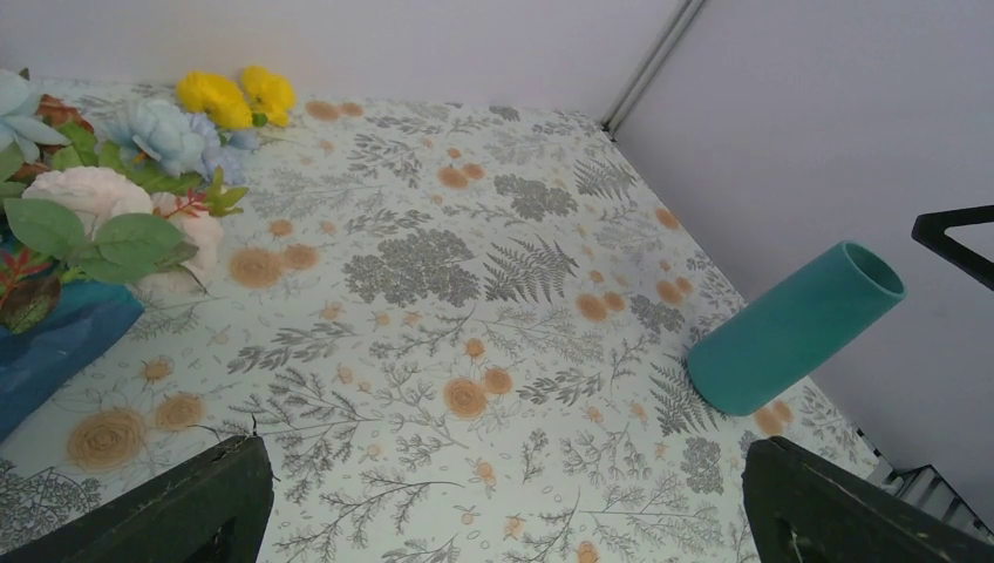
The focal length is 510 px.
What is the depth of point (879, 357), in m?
0.691
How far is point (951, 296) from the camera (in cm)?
62.2
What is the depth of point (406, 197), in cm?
59.0
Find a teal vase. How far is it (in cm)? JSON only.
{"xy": [812, 313], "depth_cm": 47.5}
